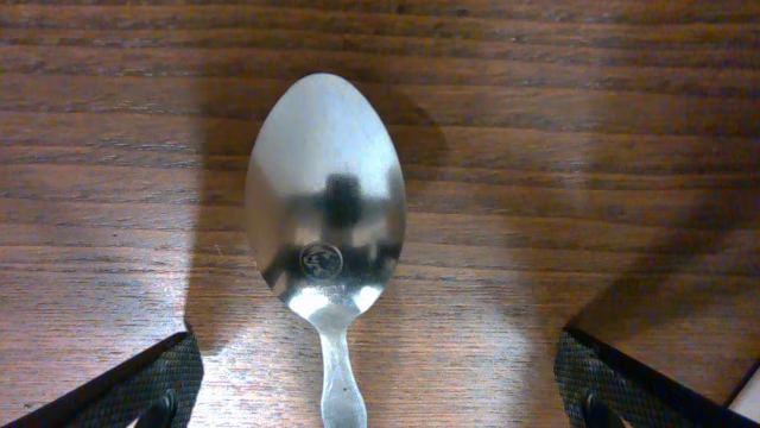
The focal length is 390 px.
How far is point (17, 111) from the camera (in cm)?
7.0
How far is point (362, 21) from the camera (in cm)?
6.2
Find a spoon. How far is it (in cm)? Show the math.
Position in the image: (325, 194)
Edge pixels: (254, 250), (400, 250)
Size in the image = 400 - 254 = 146 px
Physical size ≈ 2.6 cm
Distance = focal length · physical size / size in the image = 390 · 2.6 / 146 = 6.9 cm
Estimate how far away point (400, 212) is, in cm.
6.9
